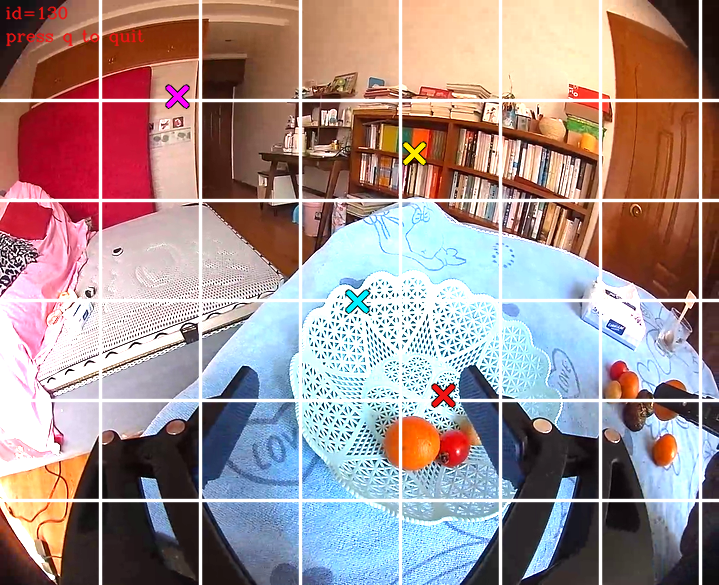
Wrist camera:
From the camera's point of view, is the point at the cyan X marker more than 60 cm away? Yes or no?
no
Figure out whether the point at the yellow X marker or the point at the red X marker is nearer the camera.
The closer one is the point at the red X marker.
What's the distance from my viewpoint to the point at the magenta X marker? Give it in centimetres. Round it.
Around 209 cm.
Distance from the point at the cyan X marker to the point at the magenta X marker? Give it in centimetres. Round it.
About 364 cm apart.
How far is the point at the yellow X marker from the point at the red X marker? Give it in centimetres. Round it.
About 169 cm apart.
